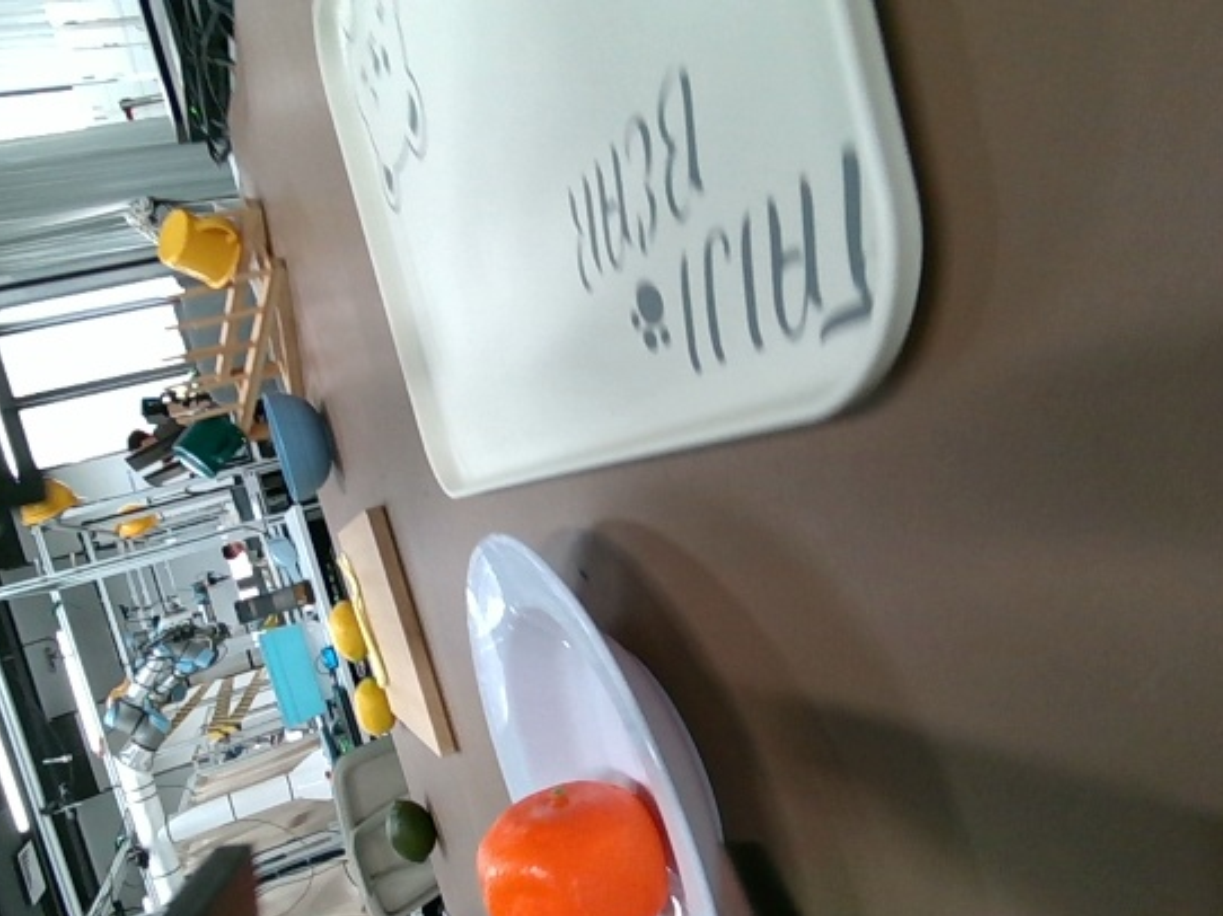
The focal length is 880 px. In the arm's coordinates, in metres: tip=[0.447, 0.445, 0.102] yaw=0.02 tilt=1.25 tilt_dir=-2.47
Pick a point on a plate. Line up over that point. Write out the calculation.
Plate: at (574, 705)
Spot straight below the gripper: (906, 697)
Gap right in the picture: about -0.135 m
Gap up in the picture: about -0.153 m
Picture right, in the arm's axes = (cos(yaw), sin(yaw)) = (cos(0.02), sin(0.02)) = (1.000, 0.020)
Picture up, in the arm's axes = (-sin(yaw), cos(yaw)) = (-0.020, 1.000)
Move = gap right * picture right + gap up * picture up = -0.135 * (1.000, 0.020) + (-0.153) * (-0.020, 1.000) = (-0.132, -0.156) m
Target = tip + move = (0.447, 0.445) + (-0.132, -0.156) = (0.315, 0.289) m
Distance to move = sqrt((-0.132)^2 + (-0.156)^2) = 0.204 m
Lined up to begin with (within 0.02 m)? 0.204 >= 0.02, so no
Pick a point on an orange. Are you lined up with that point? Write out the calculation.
Orange: at (574, 858)
Spot straight below the gripper: (906, 697)
Gap right in the picture: about -0.060 m
Gap up in the picture: about -0.134 m
Picture right, in the arm's axes = (cos(yaw), sin(yaw)) = (cos(0.02), sin(0.02)) = (1.000, 0.020)
Picture up, in the arm's axes = (-sin(yaw), cos(yaw)) = (-0.020, 1.000)
Move = gap right * picture right + gap up * picture up = -0.060 * (1.000, 0.020) + (-0.134) * (-0.020, 1.000) = (-0.057, -0.135) m
Target = tip + move = (0.447, 0.445) + (-0.057, -0.135) = (0.390, 0.310) m
Distance to move = sqrt((-0.057)^2 + (-0.135)^2) = 0.147 m
Lined up (within 0.02 m)? 0.147 >= 0.02, so no
